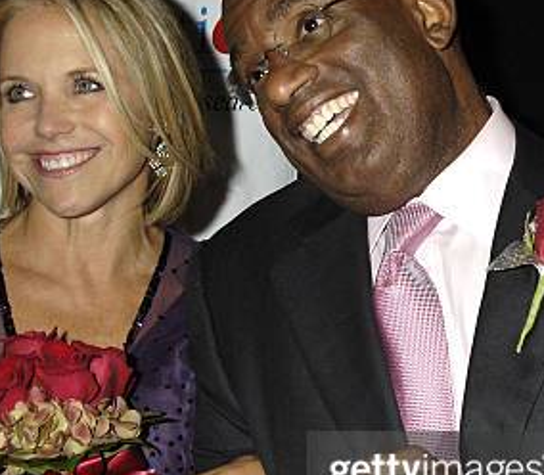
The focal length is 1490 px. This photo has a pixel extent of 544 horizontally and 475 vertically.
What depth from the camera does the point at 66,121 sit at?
8.42 feet

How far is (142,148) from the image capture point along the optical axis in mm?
2627

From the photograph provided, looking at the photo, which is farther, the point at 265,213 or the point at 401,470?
the point at 265,213

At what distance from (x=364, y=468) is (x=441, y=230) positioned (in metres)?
0.39

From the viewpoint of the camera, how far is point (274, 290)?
7.47 ft

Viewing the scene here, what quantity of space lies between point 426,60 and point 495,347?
469mm

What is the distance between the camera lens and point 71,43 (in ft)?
8.52

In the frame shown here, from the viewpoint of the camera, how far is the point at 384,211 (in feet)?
7.34

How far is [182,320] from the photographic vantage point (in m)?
2.64

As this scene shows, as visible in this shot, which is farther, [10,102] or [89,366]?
[10,102]

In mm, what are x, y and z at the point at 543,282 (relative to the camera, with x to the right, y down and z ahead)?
(354, 59, 1965)

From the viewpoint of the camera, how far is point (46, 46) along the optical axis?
102 inches

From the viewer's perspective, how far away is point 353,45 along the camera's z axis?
85.6 inches

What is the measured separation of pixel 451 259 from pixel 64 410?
60 centimetres

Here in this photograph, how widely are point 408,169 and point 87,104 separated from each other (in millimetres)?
670

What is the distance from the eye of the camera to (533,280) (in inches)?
79.7

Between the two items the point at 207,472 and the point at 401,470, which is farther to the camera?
the point at 207,472

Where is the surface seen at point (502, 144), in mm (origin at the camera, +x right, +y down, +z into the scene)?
(339, -136, 2217)

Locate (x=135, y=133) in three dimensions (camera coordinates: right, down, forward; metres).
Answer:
(-0.24, -0.18, 2.61)

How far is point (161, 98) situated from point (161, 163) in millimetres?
137

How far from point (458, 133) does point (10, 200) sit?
0.94 meters
